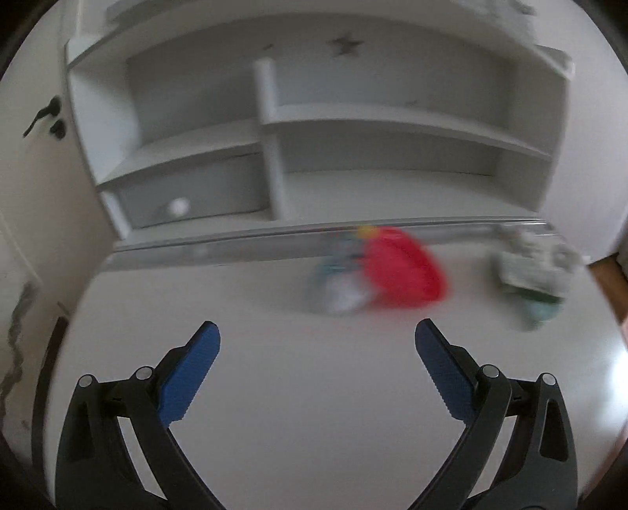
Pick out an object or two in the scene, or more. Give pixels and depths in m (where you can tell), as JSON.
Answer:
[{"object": "shelf", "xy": [275, 118]}, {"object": "white desk", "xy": [298, 392], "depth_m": 0.163}]

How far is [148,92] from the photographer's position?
0.262m

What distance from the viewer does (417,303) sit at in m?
0.216

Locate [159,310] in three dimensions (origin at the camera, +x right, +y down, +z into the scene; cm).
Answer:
(-16.7, 5.9, 21.5)

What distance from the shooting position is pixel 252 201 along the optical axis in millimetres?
305

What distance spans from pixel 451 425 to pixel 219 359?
20.1 cm

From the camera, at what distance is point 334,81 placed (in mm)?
304

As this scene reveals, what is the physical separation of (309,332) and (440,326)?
12.2cm

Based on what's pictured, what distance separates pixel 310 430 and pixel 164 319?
177mm

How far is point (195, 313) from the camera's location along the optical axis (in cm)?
21.5

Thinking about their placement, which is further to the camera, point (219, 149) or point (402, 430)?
point (219, 149)

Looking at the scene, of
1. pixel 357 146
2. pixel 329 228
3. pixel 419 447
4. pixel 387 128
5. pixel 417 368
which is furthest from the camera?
pixel 357 146

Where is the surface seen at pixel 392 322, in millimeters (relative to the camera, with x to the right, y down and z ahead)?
(70, 60, 204)

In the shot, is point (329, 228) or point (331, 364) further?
point (329, 228)

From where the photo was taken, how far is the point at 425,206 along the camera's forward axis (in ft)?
1.101

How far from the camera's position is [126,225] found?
302 mm

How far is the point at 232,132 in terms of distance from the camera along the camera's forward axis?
1.001 feet

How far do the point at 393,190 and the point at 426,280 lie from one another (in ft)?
0.645
